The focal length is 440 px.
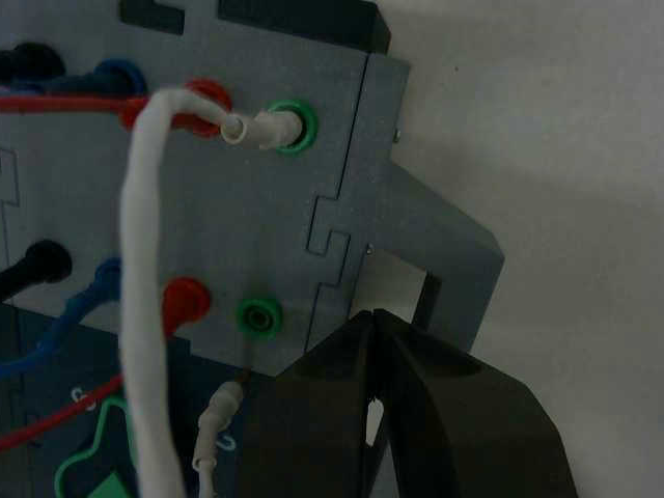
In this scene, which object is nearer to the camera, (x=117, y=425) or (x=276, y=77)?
(x=276, y=77)

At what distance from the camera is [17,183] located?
12.3cm

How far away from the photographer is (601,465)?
0.143m

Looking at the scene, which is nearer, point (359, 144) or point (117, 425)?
point (359, 144)

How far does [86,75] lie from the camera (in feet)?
0.324

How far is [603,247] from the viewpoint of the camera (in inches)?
4.52

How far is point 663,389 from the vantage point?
0.417 feet

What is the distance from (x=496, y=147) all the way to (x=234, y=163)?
0.214ft

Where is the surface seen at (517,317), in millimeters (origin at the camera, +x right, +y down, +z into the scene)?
(54, 20, 127)

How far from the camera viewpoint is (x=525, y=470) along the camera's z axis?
6.8 centimetres

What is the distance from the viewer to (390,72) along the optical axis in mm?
93

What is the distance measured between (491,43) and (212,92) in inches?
2.59

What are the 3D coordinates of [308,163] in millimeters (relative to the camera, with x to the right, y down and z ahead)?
(-5, -20, 104)

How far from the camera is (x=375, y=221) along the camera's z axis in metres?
0.107

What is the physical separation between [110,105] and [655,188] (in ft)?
0.432

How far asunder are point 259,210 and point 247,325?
3.4 cm

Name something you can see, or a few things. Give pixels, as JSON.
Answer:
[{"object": "white wire", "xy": [142, 260]}]
